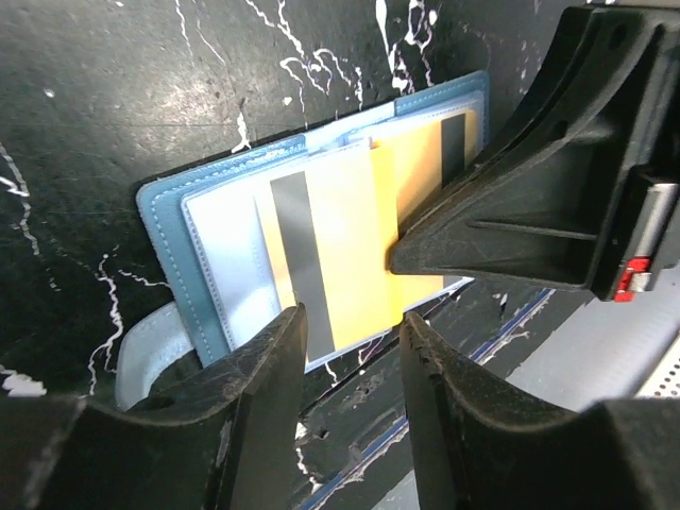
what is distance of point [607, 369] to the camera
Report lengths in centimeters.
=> 53.5 centimeters from the camera.
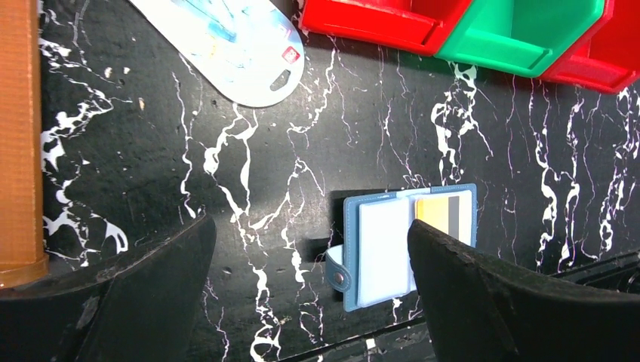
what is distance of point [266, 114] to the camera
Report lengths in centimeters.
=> 26.4 centimeters from the camera.
